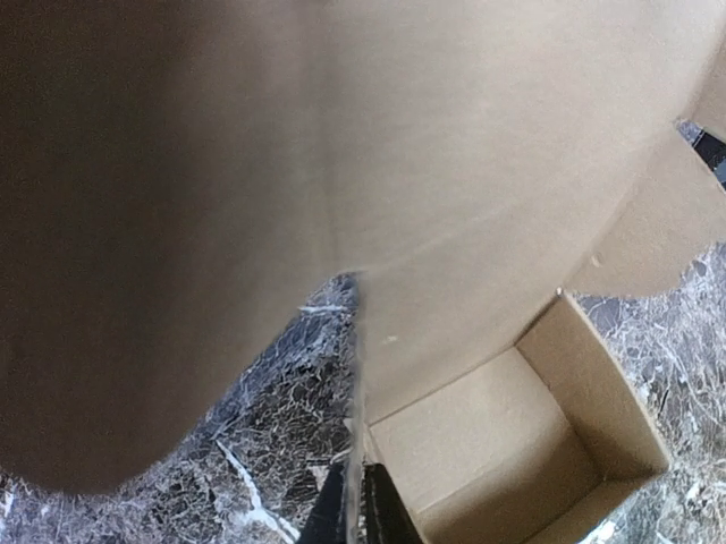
[INFO] point (106, 499) camera depth: 17 centimeters
[INFO] point (256, 368) depth value: 21 centimeters
[INFO] lens-to-point (309, 362) distance: 21 centimeters
[INFO] point (106, 499) ↔ point (309, 362) distance: 16 centimeters
[INFO] camera range to point (196, 526): 17 centimeters
[INFO] point (311, 319) z-depth: 23 centimeters
[INFO] point (176, 485) depth (from camera): 18 centimeters
[INFO] point (435, 517) distance from point (196, 526): 13 centimeters
